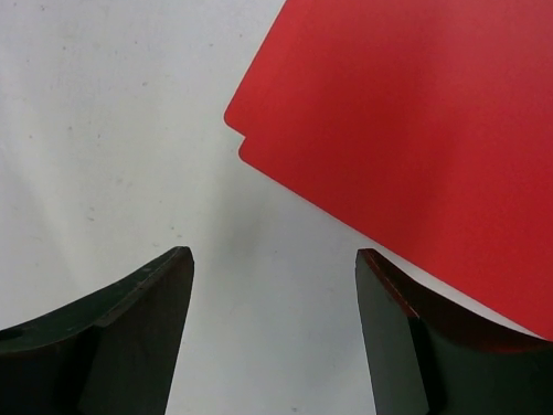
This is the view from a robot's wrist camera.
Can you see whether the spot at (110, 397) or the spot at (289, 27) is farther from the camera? The spot at (289, 27).
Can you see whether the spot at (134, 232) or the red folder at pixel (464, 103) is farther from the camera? The spot at (134, 232).
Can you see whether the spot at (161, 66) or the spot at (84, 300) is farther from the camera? The spot at (161, 66).
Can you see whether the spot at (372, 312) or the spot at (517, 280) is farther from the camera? The spot at (517, 280).
